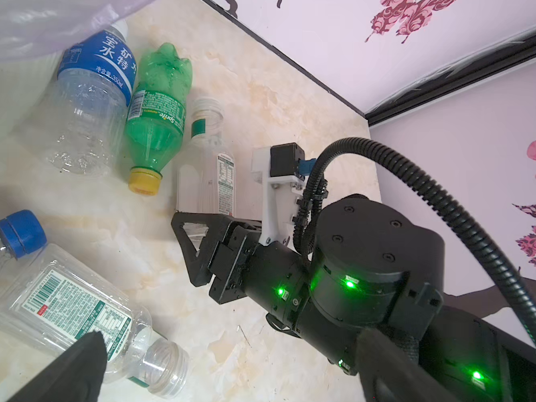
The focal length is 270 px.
Operator: relative to the green bottle, is the green-white label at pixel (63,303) left or right in the picture?
Robot: Left.
Operator: Does moving the green-white label to where the green bottle is mean moving it farther from the camera or closer to the camera?
Robot: Farther.
Operator: Considering only the vertical axis of the image, is the green bottle down or up from the green-white label?
Robot: Up.
